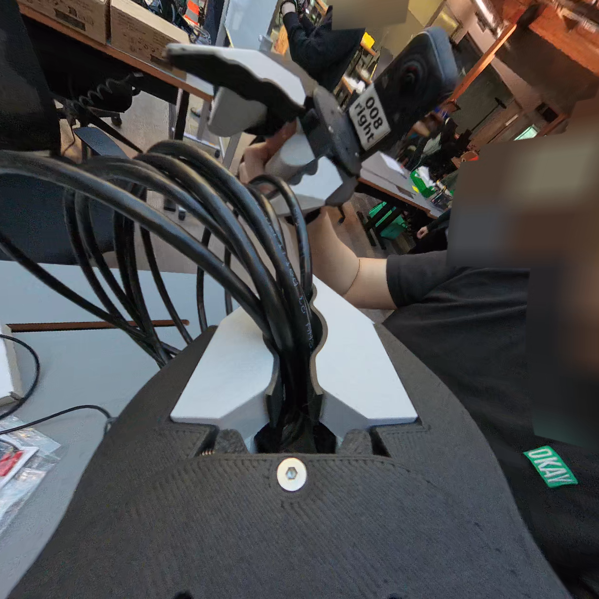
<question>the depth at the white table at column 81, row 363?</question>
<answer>544 mm, roughly.</answer>
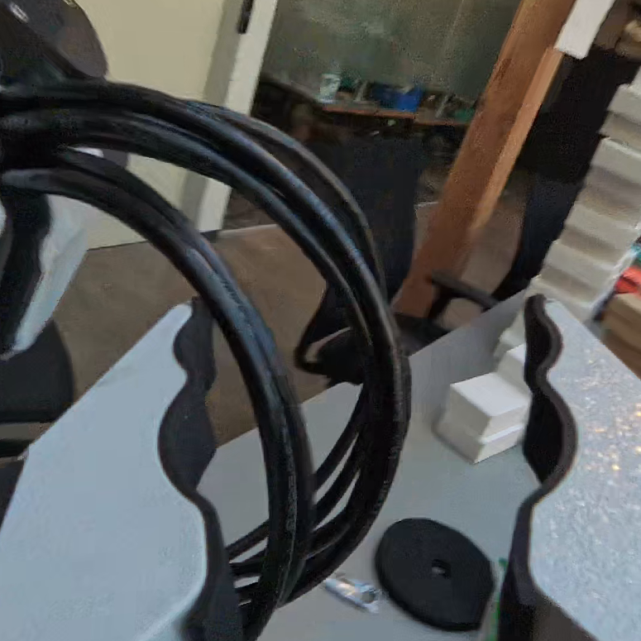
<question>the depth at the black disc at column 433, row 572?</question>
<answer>922 mm, roughly.</answer>
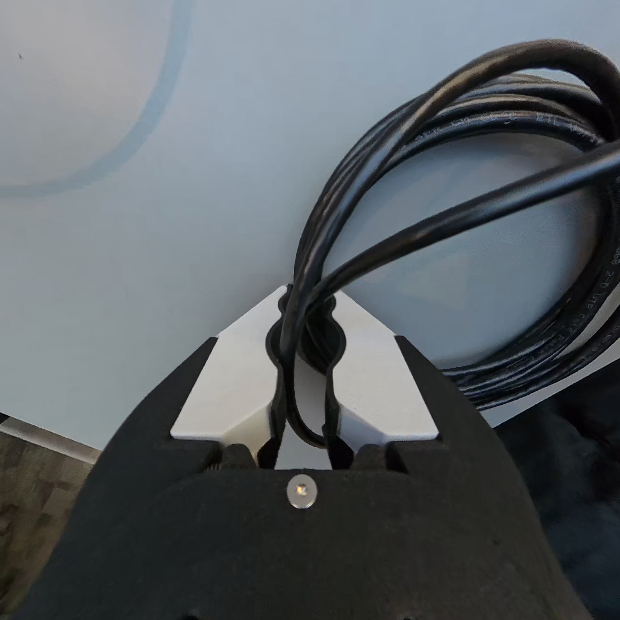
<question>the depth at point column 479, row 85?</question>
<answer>73 mm, roughly.</answer>
